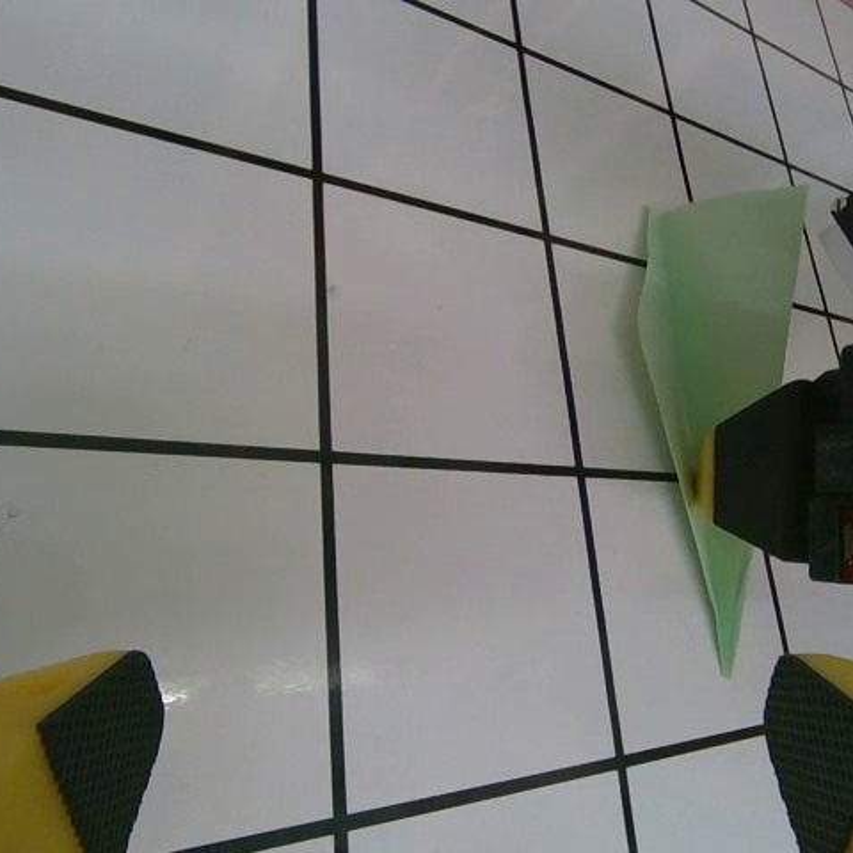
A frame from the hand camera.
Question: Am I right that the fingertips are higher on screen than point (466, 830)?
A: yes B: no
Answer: A

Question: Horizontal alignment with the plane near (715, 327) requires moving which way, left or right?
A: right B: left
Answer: A

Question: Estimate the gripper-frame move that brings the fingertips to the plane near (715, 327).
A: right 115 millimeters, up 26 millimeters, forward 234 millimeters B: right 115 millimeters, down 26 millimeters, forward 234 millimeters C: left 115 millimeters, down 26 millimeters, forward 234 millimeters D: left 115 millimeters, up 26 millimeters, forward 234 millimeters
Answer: B

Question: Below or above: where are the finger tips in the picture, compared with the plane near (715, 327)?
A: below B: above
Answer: A

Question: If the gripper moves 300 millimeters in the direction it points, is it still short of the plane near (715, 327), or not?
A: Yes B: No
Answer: B

